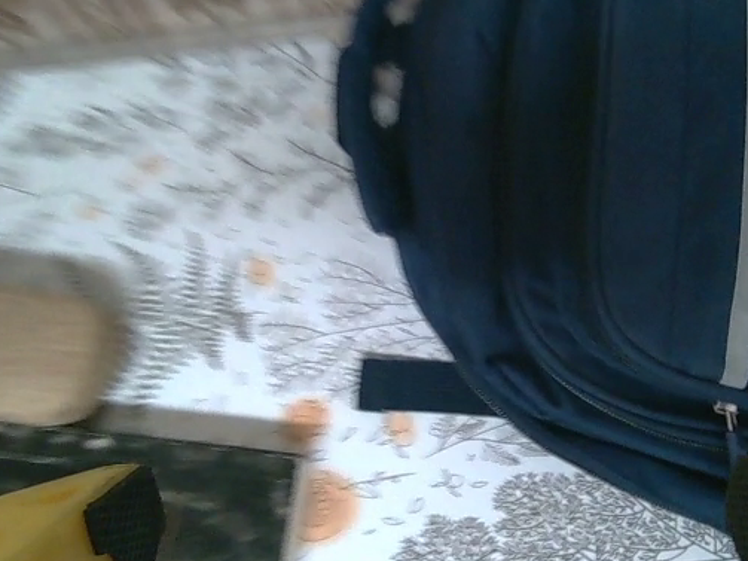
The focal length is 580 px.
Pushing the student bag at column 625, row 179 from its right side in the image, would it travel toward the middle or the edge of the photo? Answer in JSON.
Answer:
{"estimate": "the middle"}
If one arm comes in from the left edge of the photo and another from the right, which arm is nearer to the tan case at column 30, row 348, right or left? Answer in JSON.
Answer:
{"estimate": "left"}
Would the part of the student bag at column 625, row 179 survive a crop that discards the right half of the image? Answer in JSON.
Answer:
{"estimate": "no"}
